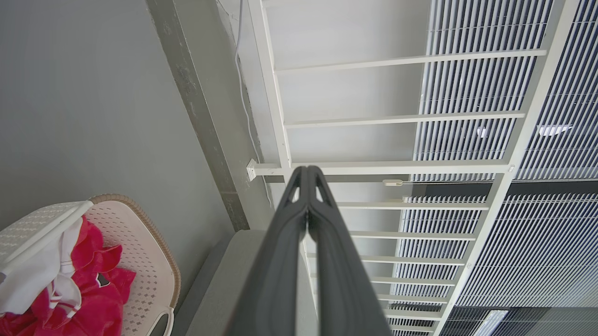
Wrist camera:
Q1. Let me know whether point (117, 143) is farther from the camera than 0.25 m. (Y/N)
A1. Y

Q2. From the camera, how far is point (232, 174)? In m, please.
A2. Approximately 0.832 m.

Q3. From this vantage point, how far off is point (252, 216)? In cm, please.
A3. 99.4 cm or so.

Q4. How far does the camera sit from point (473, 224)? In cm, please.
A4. I'd say 100.9 cm.

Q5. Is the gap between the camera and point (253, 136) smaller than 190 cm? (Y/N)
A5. Y

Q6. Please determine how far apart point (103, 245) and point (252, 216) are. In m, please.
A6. My estimate is 0.608 m.

